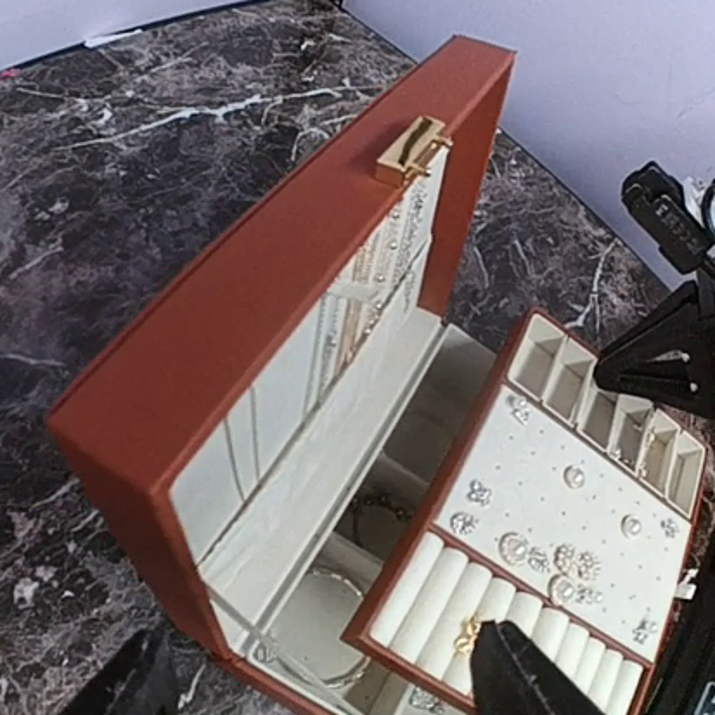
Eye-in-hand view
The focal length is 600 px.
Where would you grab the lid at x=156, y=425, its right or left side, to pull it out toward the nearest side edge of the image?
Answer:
Left.
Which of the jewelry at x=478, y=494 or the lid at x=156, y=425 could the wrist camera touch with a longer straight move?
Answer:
The jewelry.
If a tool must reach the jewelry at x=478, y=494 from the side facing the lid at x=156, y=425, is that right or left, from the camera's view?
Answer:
Left.
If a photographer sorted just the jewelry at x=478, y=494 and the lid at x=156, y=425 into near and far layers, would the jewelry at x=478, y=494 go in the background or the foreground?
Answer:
The background.
